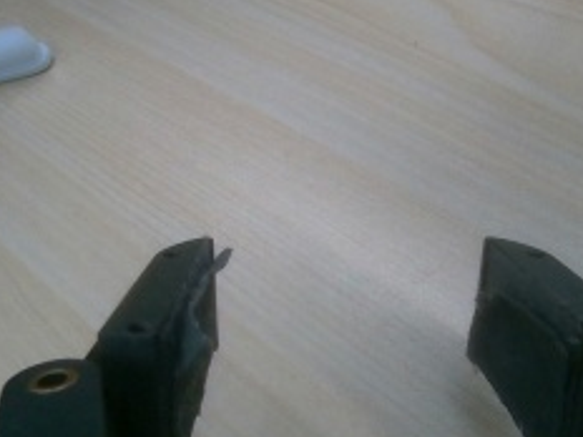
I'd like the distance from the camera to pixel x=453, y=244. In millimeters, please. 139 mm.
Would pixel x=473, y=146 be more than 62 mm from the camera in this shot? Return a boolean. True
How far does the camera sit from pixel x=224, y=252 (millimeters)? 152 mm.
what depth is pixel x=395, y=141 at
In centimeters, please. 16 cm.
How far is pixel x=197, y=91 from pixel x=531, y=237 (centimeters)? 11 cm.
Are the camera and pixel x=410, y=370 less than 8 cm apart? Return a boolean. False
